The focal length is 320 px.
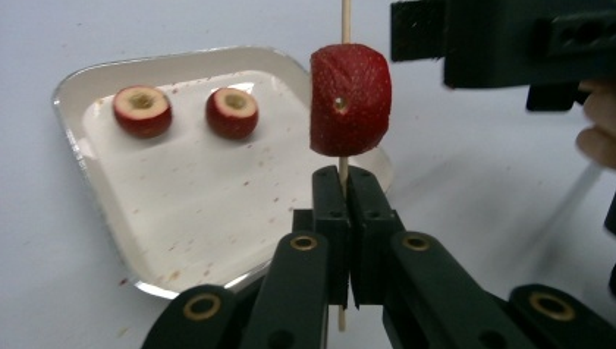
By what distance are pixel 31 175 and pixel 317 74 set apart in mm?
153

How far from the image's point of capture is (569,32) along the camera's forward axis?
0.251 ft

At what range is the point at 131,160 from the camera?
166 mm

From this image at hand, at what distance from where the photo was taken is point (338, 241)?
7.7 centimetres

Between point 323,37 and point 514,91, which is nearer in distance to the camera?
point 323,37

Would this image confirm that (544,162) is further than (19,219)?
Yes

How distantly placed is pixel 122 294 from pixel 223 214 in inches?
2.13

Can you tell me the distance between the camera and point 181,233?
0.15 m

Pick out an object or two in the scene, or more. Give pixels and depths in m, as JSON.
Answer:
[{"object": "red fruit", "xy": [351, 100], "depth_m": 0.078}, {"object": "tray", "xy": [78, 142], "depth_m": 0.156}]

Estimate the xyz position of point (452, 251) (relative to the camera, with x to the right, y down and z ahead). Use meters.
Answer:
(0.086, 0.046, 0.189)

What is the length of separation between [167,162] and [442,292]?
0.509 ft

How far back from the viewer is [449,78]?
0.09 m

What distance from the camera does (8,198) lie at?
0.14 meters

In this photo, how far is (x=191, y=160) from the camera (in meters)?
0.18

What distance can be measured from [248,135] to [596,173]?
0.31 m

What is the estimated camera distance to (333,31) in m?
0.33

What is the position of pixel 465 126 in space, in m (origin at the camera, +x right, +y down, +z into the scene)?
(0.139, -0.042, 0.280)

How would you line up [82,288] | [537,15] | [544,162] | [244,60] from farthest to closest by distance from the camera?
[544,162] → [244,60] → [82,288] → [537,15]
